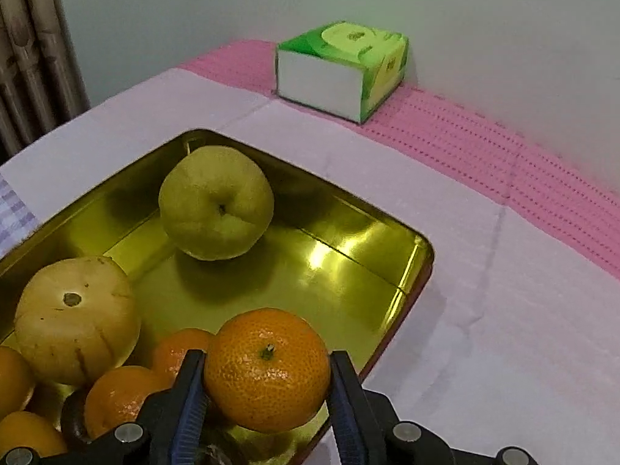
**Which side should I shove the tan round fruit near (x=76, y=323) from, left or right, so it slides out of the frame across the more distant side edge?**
left

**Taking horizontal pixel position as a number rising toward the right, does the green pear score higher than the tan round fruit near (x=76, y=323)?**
yes

